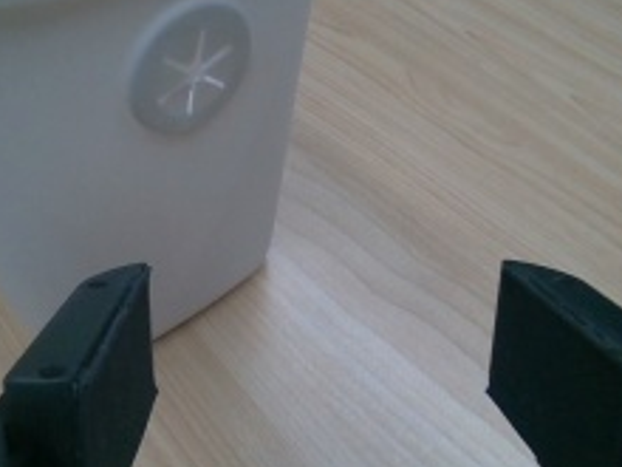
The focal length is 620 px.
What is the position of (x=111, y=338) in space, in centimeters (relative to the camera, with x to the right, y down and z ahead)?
(-2.5, 1.3, 7.5)

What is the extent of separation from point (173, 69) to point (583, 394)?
0.104 meters

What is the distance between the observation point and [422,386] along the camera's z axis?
0.759 feet

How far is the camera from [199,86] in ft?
0.484

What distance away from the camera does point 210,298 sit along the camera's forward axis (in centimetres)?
23.6

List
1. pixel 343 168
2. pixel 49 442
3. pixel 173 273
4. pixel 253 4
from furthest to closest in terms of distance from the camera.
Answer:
pixel 343 168 → pixel 173 273 → pixel 253 4 → pixel 49 442

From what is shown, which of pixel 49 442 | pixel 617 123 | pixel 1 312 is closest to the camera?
pixel 49 442

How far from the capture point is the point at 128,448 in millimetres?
80

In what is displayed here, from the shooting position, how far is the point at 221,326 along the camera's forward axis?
23.7 centimetres

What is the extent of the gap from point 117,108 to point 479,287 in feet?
0.590

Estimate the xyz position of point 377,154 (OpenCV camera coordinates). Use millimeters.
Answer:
(32, -39, 310)

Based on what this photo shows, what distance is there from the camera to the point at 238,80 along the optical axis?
0.158 m

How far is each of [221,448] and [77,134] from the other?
123mm

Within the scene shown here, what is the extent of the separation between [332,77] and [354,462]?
0.214 m

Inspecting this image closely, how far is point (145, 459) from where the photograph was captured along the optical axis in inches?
7.92

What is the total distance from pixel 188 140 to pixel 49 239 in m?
0.044

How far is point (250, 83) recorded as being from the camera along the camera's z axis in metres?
0.163

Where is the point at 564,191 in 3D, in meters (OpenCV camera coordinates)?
(0.122, -0.020, 0.308)

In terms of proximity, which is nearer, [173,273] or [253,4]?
[253,4]

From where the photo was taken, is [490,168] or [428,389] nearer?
[428,389]

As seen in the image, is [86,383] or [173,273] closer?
[86,383]

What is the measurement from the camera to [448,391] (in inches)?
9.12

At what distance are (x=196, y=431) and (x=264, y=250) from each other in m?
0.075
